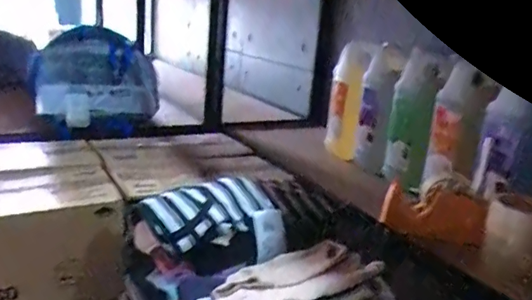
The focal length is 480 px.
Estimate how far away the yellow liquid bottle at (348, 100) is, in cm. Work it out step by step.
Edge pixels: (360, 41), (334, 155)
Real size ≈ 32.7 cm
Size in the image = √((360 - 334)² + (155 - 41)²) = 117 px
Distance from the camera = focal length × real size / size in the image = 480 × 32.7 / 117 = 134.2 cm
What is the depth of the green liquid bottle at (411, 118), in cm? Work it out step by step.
Edge pixels: (428, 51), (392, 180)
Real size ≈ 31.4 cm
Size in the image = √((428 - 392)² + (180 - 51)²) = 134 px
Distance from the camera = focal length × real size / size in the image = 480 × 31.4 / 134 = 112.5 cm
